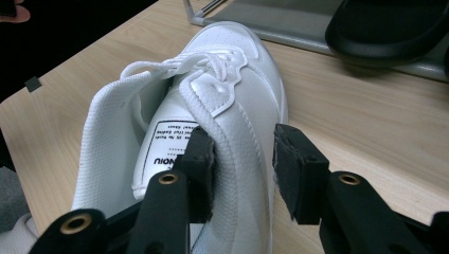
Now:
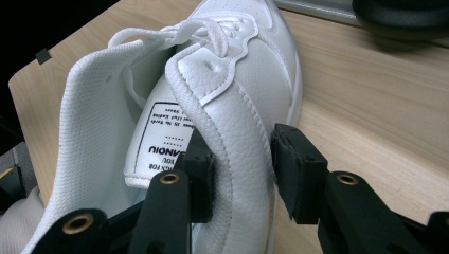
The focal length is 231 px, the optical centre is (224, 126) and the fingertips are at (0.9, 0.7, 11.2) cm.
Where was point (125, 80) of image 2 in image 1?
[133, 107]
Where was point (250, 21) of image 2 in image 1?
[239, 53]
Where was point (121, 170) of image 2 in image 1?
[129, 185]
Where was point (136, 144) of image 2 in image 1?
[142, 158]
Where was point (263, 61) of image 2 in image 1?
[253, 86]
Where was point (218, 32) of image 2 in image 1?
[218, 61]
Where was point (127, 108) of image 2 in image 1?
[133, 131]
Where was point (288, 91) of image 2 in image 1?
[276, 111]
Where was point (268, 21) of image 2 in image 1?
[254, 53]
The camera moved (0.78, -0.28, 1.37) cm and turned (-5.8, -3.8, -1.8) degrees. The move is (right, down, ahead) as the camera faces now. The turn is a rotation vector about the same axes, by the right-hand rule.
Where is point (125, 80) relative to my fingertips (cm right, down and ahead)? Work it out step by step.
Match in image 1: (133, 107)
Lens distortion: small
Corrected for the turn = (133, 107) rotated by (5.8, 3.8, 1.8) degrees = (150, 81)
Shift in x = 150 − 125 = 25 px
Pixels from centre = 150 − 224 = -74 px
Depth = (focal length × move right − pixels from centre × move ahead) / shift = (231 × 0.78 − (-74) × 1.37) / 25 = (180.18 − (-101.38)) / 25 = 281.56 / 25 = 11.3 cm
Right of the camera = (x − centre x) × depth / focal length = (125 − 224) × 11.3 / 231 = -4.8 cm
Down from the camera = (y − centre y) × depth / focal length = (80 − 126) × 11.3 / 231 = -2.3 cm
Offset = (right, down, depth) − fingertips = (-4.8, -2.3, 11.3) − (0.9, 0.7, 11.2) = (-5.7, -3.0, 0.1) cm
Would closing now pinch that exact spot? no
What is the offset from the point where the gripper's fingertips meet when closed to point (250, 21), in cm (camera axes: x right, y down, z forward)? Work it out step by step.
Match in image 1: (239, 53)
Lens distortion: small
Corrected for the turn = (239, 53) rotated by (5.8, 3.8, 1.8) degrees = (258, 26)
Shift in x = 258 − 250 = 8 px, too small to triangulate
Depth ≈ 15.5 cm
Right of the camera = (x − centre x) × depth / focal length = (250 − 224) × 15.5 / 231 = 1.7 cm
Down from the camera = (y − centre y) × depth / focal length = (21 − 126) × 15.5 / 231 = -7.0 cm
Offset = (right, down, depth) − fingertips = (1.7, -7.0, 15.5) − (0.9, 0.7, 11.2) = (0.8, -7.7, 4.3) cm
Would closing now pinch that exact spot? no
